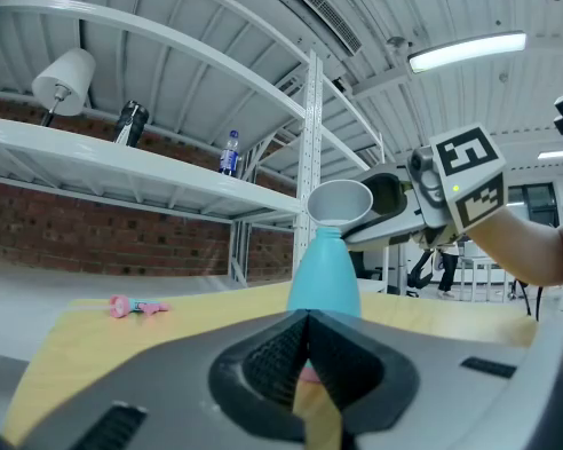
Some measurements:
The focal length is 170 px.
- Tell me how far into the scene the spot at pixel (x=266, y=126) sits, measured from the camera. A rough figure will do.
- around 0.80 m
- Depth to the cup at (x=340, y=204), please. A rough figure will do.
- around 0.22 m
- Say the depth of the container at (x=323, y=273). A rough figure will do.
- around 0.15 m
